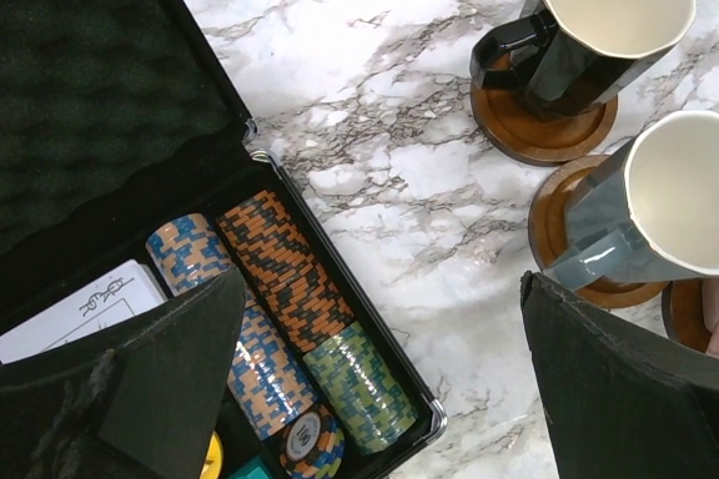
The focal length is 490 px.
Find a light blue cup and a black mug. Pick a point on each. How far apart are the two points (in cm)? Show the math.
Light blue cup: pixel (687, 203), depth ≈ 26.2 cm
Black mug: pixel (617, 5), depth ≈ 26.2 cm
Difference in the image plane ≈ 11.4 cm
Depth difference = 26.2 - 26.2 = 0.0 cm
Straight-line distance = √(difference in the image plane² + depth difference²) = √(11.4² + 0.0²) = 11.4 cm
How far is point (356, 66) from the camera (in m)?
0.365
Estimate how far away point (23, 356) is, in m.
0.280
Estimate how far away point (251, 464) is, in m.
0.281
